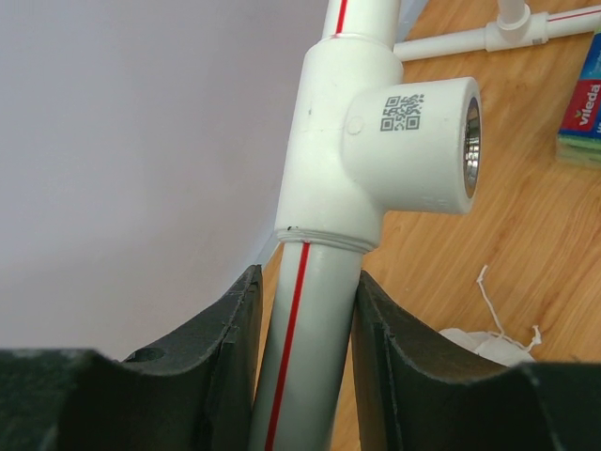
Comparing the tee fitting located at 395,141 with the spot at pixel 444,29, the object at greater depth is the spot at pixel 444,29.
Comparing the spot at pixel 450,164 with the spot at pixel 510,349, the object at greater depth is the spot at pixel 510,349.
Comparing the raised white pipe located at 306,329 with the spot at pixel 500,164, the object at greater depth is the spot at pixel 500,164.
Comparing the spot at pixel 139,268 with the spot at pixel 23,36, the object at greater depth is the spot at pixel 139,268.
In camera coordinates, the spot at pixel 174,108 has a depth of 17.2 inches.
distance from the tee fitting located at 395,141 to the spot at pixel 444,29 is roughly 21.1 inches
